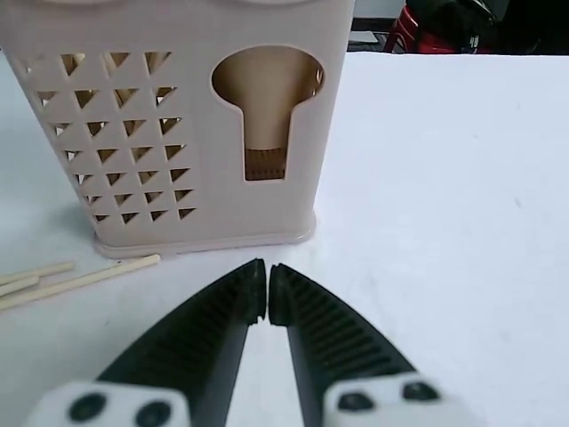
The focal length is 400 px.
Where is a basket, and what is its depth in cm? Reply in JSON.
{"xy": [179, 133], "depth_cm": 18.6}
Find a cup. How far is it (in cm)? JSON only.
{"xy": [268, 107], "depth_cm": 18.6}
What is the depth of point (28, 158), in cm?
29.8
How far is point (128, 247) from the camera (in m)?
0.248
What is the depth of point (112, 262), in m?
0.245
